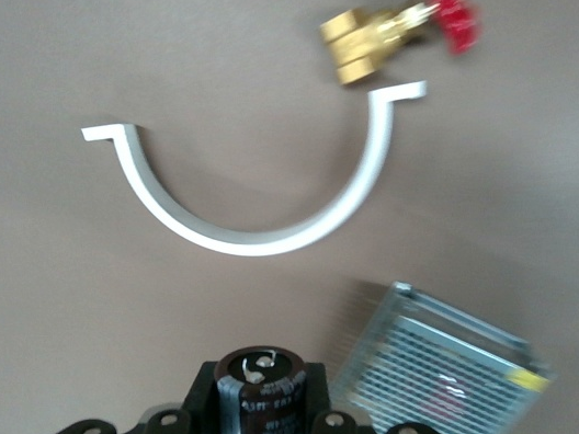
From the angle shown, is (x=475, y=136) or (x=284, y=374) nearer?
(x=284, y=374)

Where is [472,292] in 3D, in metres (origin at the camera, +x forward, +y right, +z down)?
(0.287, 0.125, 0.051)

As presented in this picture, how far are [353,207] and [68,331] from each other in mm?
242

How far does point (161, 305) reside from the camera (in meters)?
0.31

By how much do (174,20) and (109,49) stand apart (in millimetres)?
46

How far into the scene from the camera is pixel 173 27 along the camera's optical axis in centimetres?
25.7

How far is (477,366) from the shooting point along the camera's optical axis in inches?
10.26

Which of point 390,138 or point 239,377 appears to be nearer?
point 239,377

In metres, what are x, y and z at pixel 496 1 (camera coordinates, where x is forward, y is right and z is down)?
(0.238, 0.113, -0.118)

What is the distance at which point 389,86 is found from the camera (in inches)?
10.03

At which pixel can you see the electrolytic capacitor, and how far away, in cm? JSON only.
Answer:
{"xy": [262, 417], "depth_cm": 12.6}

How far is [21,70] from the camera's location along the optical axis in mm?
272

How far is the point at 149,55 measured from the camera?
262mm

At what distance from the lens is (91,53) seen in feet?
0.87

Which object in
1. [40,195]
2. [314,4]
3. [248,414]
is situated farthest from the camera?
[40,195]

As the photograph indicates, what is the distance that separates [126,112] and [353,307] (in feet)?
0.66

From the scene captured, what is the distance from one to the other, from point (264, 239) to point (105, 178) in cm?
11.6

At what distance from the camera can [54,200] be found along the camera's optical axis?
295 millimetres
